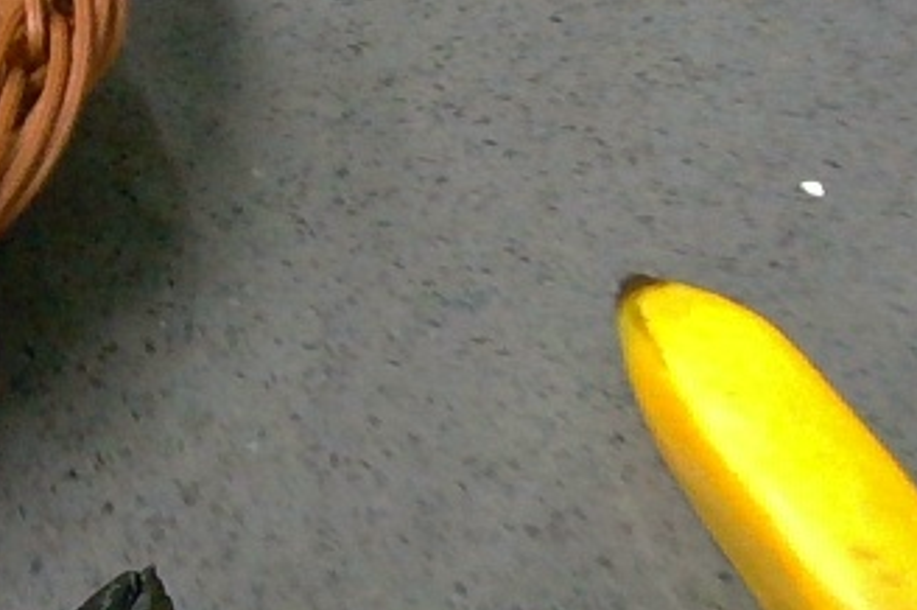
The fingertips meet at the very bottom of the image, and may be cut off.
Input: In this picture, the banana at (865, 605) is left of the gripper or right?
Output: Right
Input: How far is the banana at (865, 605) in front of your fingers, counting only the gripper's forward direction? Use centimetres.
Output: ~7 cm
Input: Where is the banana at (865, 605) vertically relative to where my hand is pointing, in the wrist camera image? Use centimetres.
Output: Down: 7 cm
